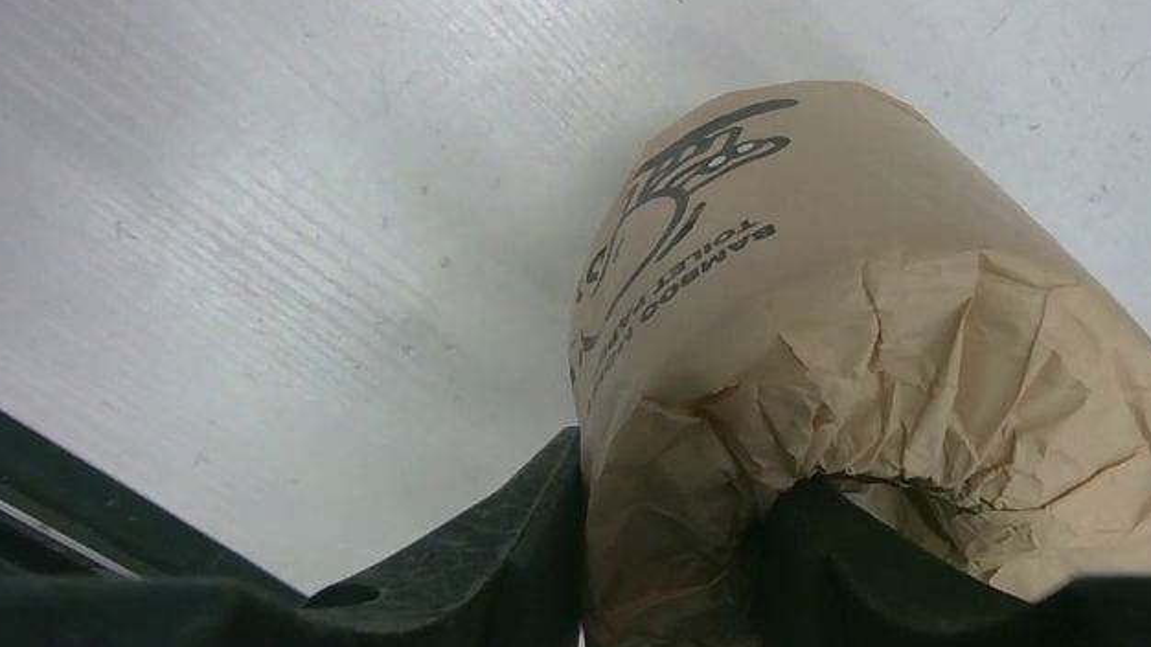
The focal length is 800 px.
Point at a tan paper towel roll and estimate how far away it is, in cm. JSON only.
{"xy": [839, 324], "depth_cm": 9.6}
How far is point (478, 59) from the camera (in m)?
0.217
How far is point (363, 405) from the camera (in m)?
0.234
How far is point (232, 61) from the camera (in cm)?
20.2
